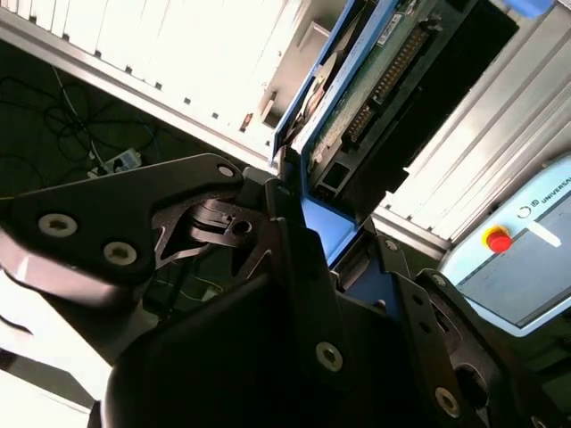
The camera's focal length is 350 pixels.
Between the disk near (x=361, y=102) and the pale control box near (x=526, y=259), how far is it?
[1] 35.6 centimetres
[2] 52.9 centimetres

2

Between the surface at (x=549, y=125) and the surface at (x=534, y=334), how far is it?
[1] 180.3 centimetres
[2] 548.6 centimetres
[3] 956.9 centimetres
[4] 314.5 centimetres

1

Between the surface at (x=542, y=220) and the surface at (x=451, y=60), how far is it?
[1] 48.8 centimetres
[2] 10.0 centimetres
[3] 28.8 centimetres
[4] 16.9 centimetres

1

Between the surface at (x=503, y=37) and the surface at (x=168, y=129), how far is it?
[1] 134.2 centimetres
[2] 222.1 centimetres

1

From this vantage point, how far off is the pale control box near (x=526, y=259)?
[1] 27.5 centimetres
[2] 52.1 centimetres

2

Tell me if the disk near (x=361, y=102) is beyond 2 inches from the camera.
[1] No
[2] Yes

2

